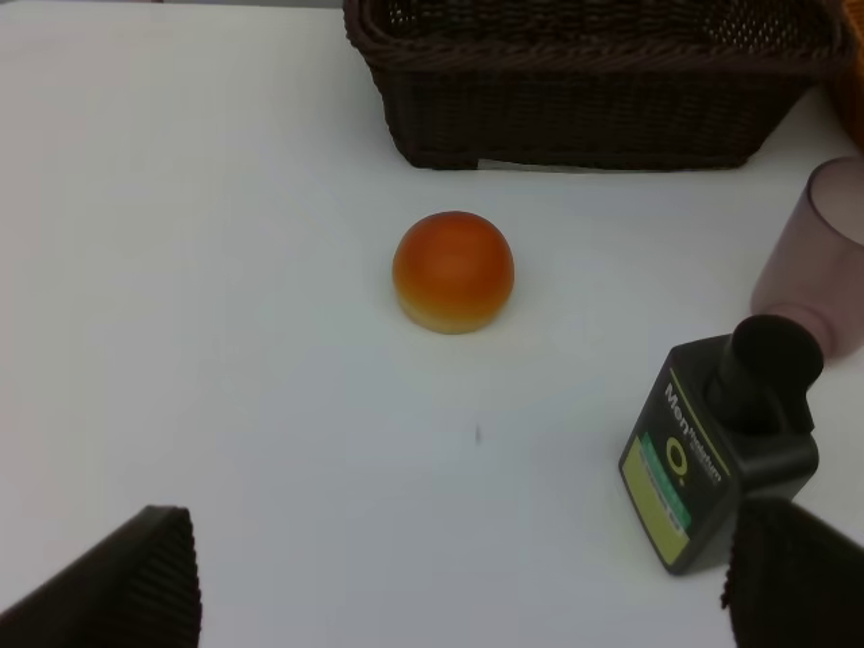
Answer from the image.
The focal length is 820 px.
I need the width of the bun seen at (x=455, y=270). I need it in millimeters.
64 mm
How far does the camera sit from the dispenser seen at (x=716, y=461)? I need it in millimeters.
Somewhere near 310 mm.
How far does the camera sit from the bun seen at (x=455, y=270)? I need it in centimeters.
It's roughly 42.0 cm from the lens.
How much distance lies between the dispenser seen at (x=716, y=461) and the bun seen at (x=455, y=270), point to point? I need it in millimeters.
That's roughly 166 mm.
